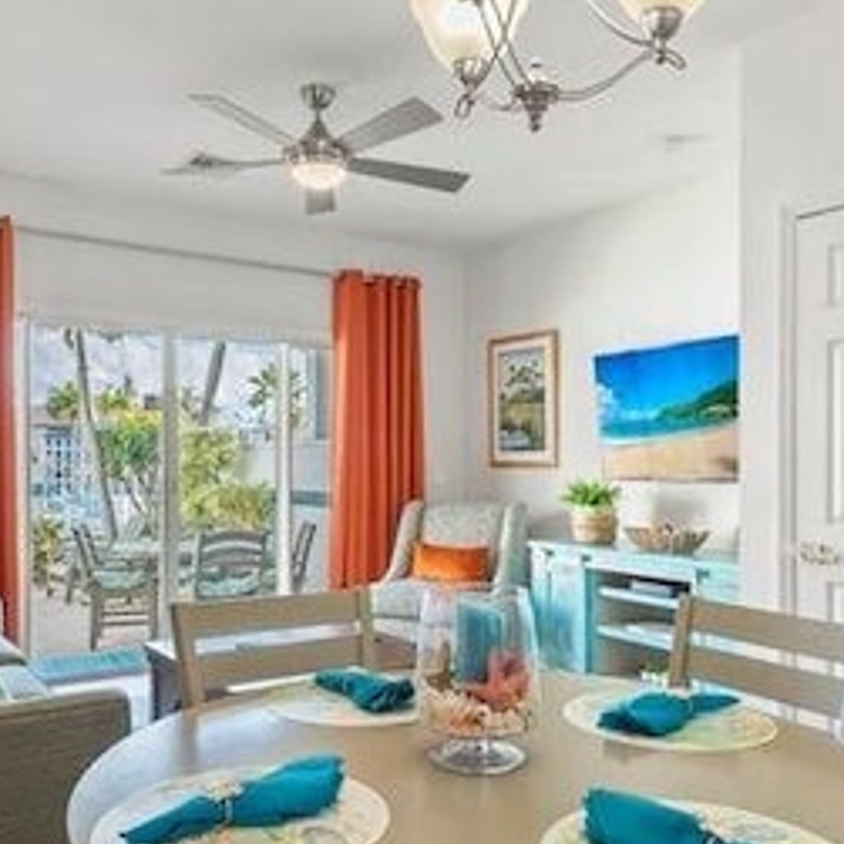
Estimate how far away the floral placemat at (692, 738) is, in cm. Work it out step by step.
Opposite edges: (560, 710), (779, 731)
Physical size: about 34.3 cm
Apparent size = sqrt((779 - 560)^2 + (731 - 710)^2) = 220 px
Focal length: about 940 px
Distance = focal length * physical size / apparent size = 940 * 34.3 / 220 = 146.6 cm
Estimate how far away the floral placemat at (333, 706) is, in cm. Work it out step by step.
Opposite edges: (275, 697), (411, 723)
Physical size: about 23.2 cm
Apparent size = sqrt((411 - 275)^2 + (723 - 697)^2) = 138 px
Distance = focal length * physical size / apparent size = 940 * 23.2 / 138 = 158.0 cm
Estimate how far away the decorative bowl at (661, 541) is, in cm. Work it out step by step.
Opposite edges: (622, 529), (709, 537)
Physical size: about 40.7 cm
Apparent size = sqrt((709 - 622)^2 + (537 - 529)^2) = 87 px
Distance = focal length * physical size / apparent size = 940 * 40.7 / 87 = 439.7 cm
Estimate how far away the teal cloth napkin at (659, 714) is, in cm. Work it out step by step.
Opposite edges: (608, 706), (735, 705)
Physical size: about 20.0 cm
Apparent size = sqrt((735 - 608)^2 + (706 - 705)^2) = 127 px
Distance = focal length * physical size / apparent size = 940 * 20.0 / 127 = 148.0 cm
